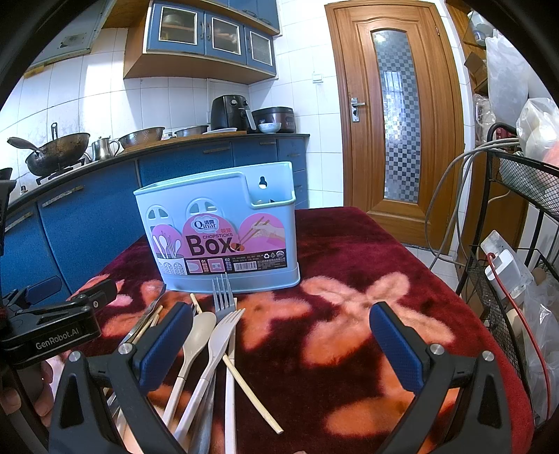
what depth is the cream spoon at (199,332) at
0.175 m.

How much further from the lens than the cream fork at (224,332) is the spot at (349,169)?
1.256 m.

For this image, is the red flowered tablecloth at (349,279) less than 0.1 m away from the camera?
No.

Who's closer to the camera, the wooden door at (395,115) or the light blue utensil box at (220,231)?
The light blue utensil box.

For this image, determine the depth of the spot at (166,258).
0.241 m.

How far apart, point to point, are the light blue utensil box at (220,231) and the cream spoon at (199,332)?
0.106 m.

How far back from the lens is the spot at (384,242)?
0.336 m.

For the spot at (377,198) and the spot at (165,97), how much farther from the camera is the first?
0.439 m.

